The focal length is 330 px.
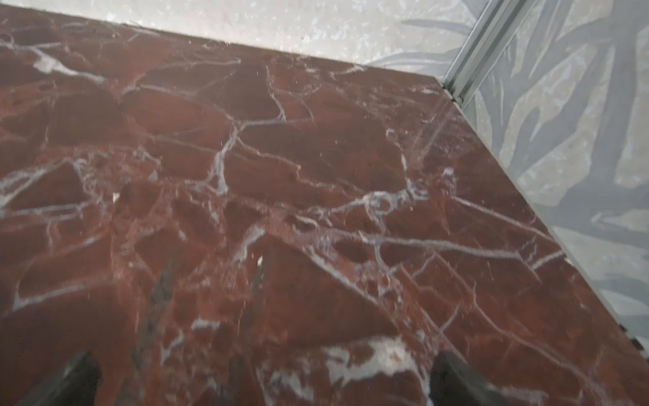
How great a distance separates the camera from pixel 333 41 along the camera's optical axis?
447 mm

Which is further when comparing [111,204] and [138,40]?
[138,40]

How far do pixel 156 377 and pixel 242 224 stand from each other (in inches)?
3.82

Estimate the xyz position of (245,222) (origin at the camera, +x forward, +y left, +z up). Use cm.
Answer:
(22.1, 5.5, -1.2)

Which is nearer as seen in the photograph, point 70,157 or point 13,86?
point 70,157

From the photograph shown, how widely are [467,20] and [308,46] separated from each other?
21.0 centimetres

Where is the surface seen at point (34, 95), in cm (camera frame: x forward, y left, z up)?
(22.6, 23.4, 8.1)

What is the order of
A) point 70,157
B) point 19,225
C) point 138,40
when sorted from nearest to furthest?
point 19,225 → point 70,157 → point 138,40

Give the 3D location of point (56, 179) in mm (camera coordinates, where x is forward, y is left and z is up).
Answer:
(190, 176, 14)

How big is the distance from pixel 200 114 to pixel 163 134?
0.136 feet

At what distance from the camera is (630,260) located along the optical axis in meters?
0.346

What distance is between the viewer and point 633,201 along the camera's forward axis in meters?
0.346

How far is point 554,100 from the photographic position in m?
0.411

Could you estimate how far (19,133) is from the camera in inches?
7.90

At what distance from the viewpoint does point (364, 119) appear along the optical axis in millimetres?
351

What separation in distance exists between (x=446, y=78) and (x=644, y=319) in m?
0.322

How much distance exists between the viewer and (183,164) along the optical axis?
0.234m

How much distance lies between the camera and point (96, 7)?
0.343 meters

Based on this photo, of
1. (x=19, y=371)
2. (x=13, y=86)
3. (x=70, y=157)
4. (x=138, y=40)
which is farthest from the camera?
(x=138, y=40)

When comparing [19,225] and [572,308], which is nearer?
[19,225]

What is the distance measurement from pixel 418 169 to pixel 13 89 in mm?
352

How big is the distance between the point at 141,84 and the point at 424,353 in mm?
293

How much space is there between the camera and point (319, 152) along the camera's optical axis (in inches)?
11.57
